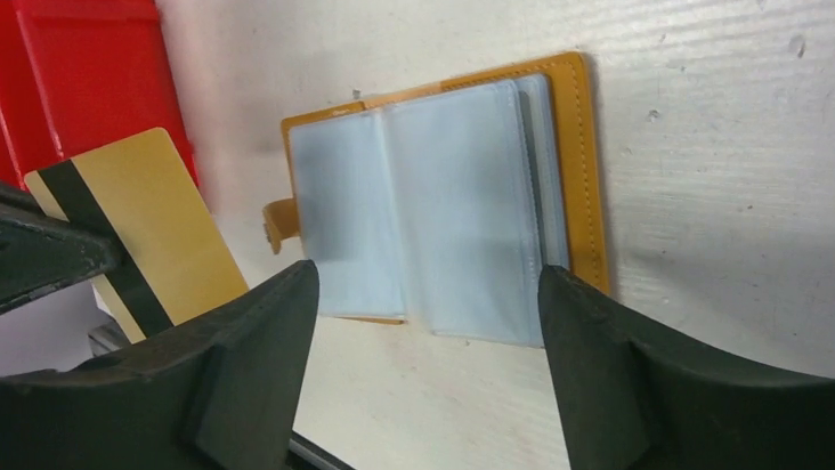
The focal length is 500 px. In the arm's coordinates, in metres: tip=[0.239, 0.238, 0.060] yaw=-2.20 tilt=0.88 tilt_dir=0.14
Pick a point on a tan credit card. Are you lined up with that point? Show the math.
Tan credit card: at (119, 191)
Going straight down, the gripper lands at: (497, 239)
Error right in the image ≈ -0.125 m
Error up in the image ≈ 0.013 m
Image right, in the arm's axes = (cos(yaw), sin(yaw)) = (cos(-2.20), sin(-2.20)) = (-0.589, -0.808)
Image up, in the arm's axes = (-sin(yaw), cos(yaw)) = (0.808, -0.589)
Move = error right · image right + error up · image up = -0.125 · (-0.589, -0.808) + 0.013 · (0.808, -0.589) = (0.084, 0.093) m
Target = tip + move = (0.239, 0.238) + (0.084, 0.093) = (0.323, 0.331) m
Distance to move = √(0.084² + 0.093²) = 0.125 m
Lined up (within 0.02 m)? 0.125 ≥ 0.02, so no
